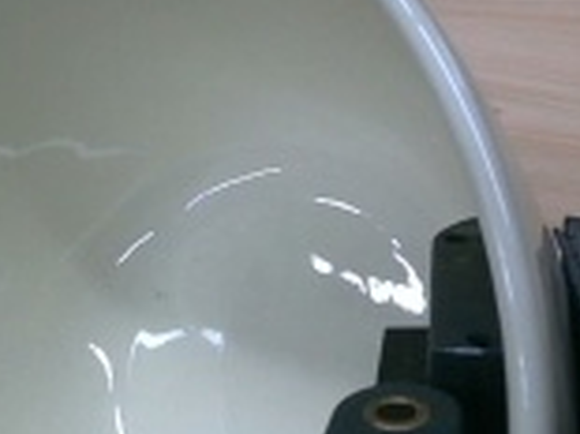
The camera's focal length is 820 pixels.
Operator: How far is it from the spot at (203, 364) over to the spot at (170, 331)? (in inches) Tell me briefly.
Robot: Around 0.4 inches.
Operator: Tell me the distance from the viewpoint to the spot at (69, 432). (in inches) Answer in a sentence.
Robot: Its depth is about 7.6 inches.
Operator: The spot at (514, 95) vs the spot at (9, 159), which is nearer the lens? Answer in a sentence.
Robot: That's the spot at (9, 159).
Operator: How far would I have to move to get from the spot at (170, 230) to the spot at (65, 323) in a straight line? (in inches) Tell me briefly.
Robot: About 1.2 inches apart.
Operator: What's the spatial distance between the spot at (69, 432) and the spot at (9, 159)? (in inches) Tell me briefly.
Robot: 2.4 inches or so.
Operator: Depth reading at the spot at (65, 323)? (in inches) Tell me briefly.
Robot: Roughly 7.7 inches from the viewpoint.
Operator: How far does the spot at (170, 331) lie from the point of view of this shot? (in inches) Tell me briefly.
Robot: Estimated at 7.5 inches.
